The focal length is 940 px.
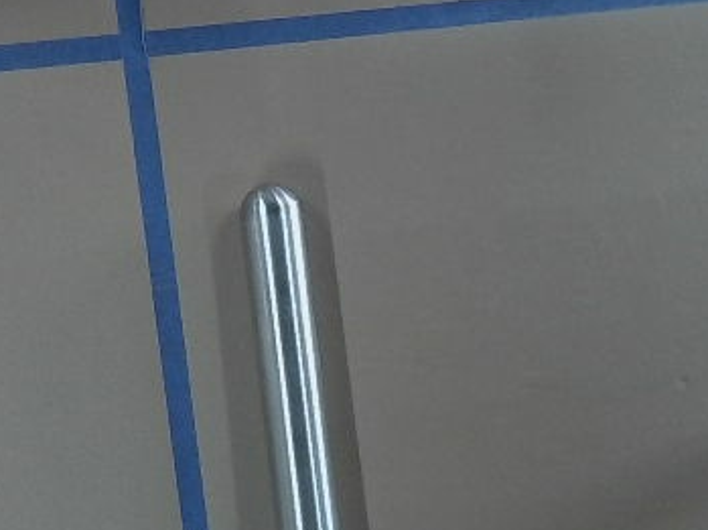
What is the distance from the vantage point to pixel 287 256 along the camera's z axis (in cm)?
35.8

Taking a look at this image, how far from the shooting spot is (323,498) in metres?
0.362

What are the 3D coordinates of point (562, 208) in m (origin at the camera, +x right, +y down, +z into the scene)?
(0.084, -0.023, 0.386)

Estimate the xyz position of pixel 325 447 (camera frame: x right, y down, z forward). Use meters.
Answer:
(-0.011, 0.071, 0.365)

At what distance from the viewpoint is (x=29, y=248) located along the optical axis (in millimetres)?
353

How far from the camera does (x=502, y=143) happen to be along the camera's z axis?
0.381m

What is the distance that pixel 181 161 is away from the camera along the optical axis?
361 millimetres

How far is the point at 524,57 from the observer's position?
0.380 meters

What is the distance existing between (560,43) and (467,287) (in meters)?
0.105

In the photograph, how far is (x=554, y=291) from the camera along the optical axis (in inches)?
15.23

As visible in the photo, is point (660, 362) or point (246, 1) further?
point (660, 362)

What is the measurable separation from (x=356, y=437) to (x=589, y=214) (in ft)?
0.428

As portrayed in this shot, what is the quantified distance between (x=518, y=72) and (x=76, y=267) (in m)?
0.190

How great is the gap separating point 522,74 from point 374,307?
0.363 ft

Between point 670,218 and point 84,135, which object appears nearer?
point 84,135

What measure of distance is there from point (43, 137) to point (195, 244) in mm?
70

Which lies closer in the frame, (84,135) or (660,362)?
(84,135)

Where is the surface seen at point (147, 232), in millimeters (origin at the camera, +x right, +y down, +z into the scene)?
(-80, -12, 360)

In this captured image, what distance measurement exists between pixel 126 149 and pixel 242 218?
51 millimetres

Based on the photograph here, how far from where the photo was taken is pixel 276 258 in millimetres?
357

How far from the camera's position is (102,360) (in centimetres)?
35.9
